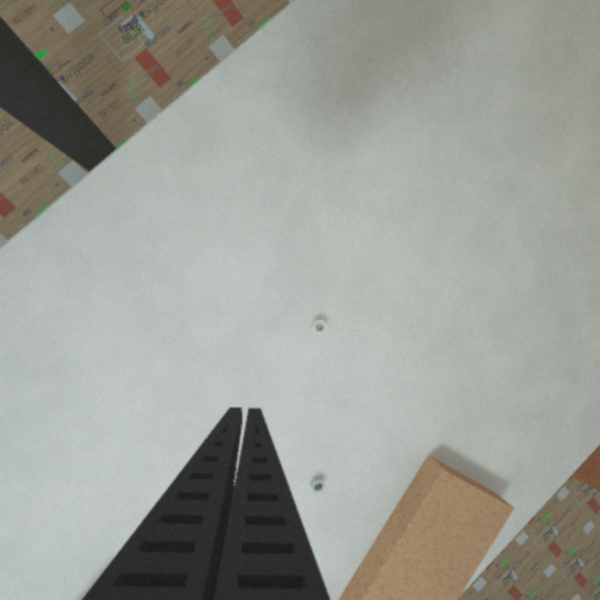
Prompt: Which is nearer in depth, the surface at 594,118 or the nut at 323,326?
Response: nut at 323,326

Prompt: I need to know which of the box at 421,560 and the surface at 339,141 is farther from the camera.
Response: box at 421,560

Prompt: How far is the surface at 456,301 from where the picture was taken? Measure in centimeters. Digits only.
Response: 32.5

Prompt: What depth does the camera see the surface at 381,336 at? Measure in centimeters. Digits only.
Response: 30.7

